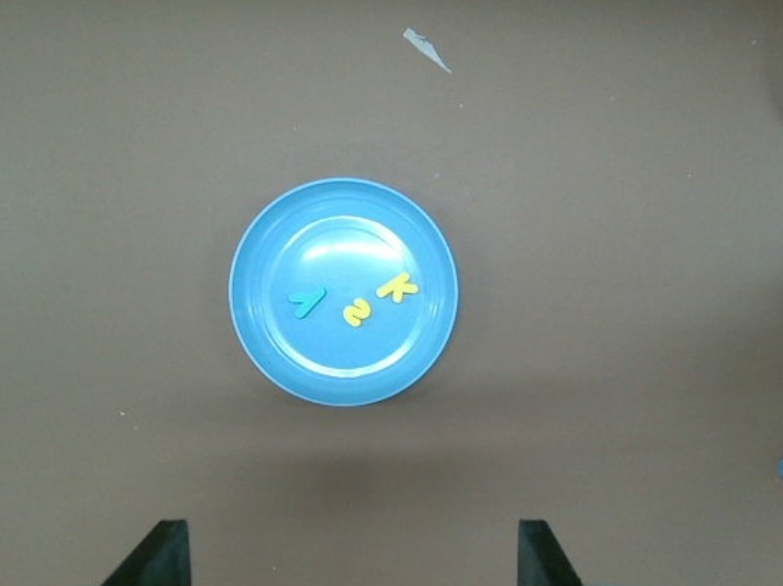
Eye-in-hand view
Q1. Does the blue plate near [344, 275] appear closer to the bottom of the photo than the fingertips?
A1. No.

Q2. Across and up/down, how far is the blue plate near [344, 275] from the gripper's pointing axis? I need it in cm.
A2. Move 3.2 cm left and 7.3 cm up.

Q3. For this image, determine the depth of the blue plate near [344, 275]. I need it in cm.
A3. Close to 49.6 cm.

